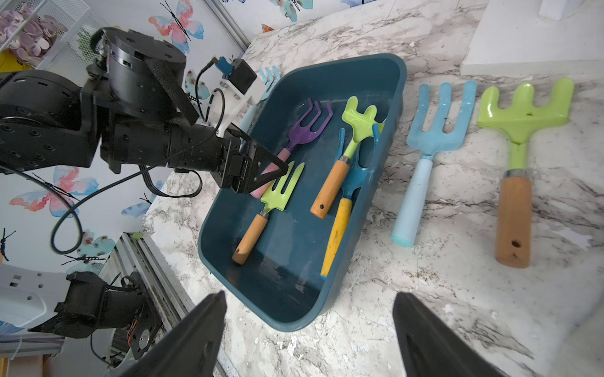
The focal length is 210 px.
Centering the claw on the pink handle seen at (306, 127) means moving it 3 mm right and 5 mm up.
The pink handle seen at (306, 127) has a depth from the camera of 394 mm.
